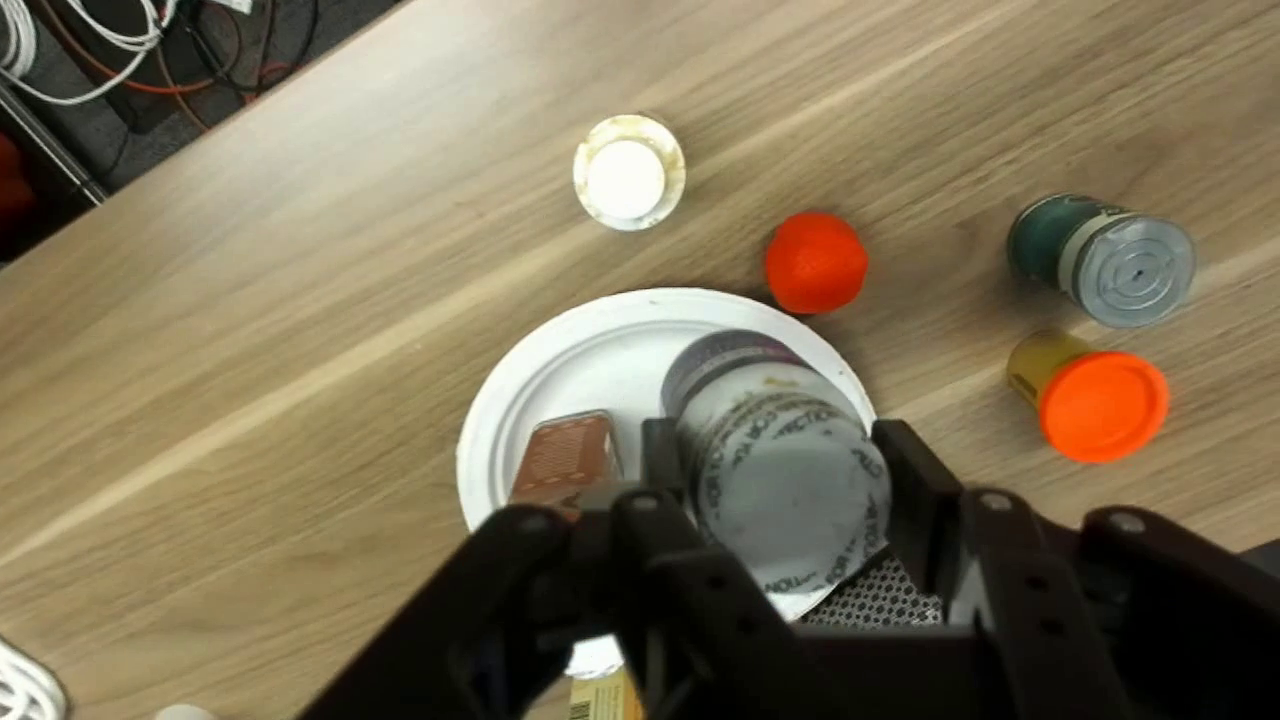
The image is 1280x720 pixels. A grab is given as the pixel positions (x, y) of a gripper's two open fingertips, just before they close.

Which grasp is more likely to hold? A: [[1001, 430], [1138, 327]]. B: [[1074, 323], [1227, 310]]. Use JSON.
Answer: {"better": "A", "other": "finger_hits_object"}

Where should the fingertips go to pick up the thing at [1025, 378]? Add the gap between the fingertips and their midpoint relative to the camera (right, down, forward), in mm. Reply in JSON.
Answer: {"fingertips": [[1014, 439], [1132, 323]], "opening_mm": 73, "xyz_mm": [201, 9, 344]}

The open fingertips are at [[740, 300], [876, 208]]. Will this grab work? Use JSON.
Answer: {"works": true}

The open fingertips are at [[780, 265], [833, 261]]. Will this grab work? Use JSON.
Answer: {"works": false, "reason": "too_narrow"}

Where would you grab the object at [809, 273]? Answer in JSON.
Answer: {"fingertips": [[749, 300], [867, 211]]}

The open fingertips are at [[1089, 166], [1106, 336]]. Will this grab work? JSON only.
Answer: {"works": true}

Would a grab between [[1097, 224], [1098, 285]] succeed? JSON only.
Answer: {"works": false, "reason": "too_narrow"}

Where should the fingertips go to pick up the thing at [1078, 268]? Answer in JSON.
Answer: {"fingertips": [[1051, 325], [1140, 183]]}

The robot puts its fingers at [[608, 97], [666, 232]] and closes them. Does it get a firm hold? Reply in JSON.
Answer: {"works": true}

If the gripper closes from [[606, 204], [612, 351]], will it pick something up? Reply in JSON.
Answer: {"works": false, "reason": "finger_hits_object"}

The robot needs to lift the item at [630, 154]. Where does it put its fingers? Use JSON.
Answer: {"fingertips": [[553, 137], [706, 206]]}

